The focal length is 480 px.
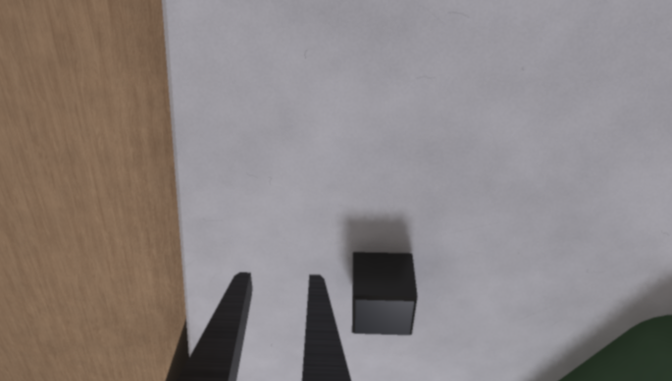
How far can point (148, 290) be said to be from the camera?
173.3cm

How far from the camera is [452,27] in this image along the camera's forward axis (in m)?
0.151

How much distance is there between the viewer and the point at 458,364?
0.902 feet

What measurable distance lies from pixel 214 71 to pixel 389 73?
61mm

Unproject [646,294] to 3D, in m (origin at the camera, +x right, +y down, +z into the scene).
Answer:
(0.146, 0.049, 0.230)

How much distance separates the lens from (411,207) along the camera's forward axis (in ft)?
0.658

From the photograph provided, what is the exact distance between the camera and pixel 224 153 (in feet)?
0.610

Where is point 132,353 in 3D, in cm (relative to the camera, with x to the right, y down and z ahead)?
(-85.5, 68.5, 201.2)

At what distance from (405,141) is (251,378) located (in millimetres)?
192

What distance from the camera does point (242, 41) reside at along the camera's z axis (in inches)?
6.16

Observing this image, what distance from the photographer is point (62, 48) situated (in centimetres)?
114.4

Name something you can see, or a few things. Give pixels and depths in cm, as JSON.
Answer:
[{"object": "cube", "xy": [384, 294], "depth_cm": 19.9}]

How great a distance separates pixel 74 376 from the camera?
215.2cm

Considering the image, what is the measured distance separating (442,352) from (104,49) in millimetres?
1156

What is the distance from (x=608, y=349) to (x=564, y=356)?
0.073ft
